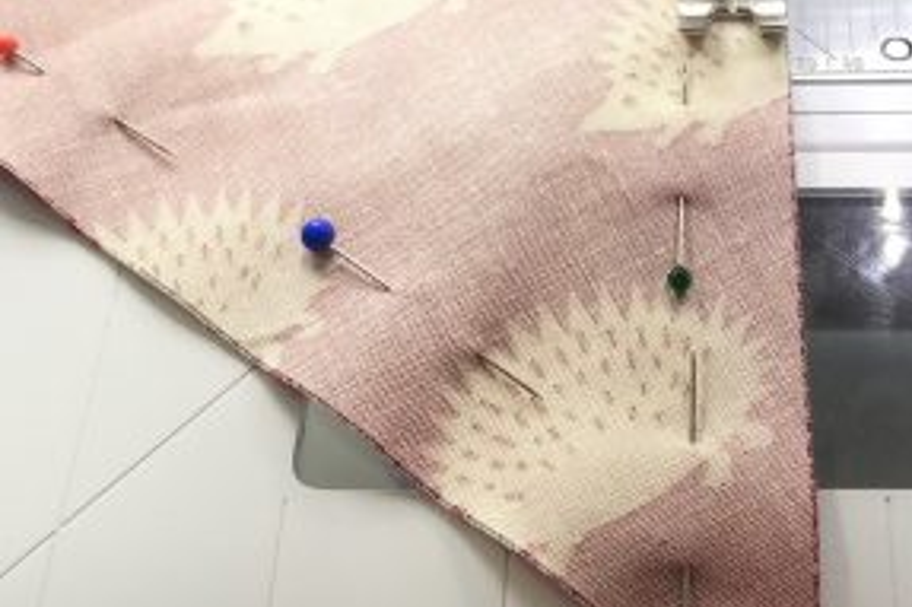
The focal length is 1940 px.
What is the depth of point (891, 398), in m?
0.246
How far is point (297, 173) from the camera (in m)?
0.266
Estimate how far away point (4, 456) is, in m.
0.245
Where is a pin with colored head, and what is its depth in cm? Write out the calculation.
Position in the image: (681, 255)
Edges: (678, 297), (684, 198)
Apparent span = sqrt((684 - 678)^2 + (297 - 198)^2) = 99 px
True span ≈ 1.3 cm
Depth = focal length * true span / apparent span = 1940 * 1.3 / 99 = 25.5 cm
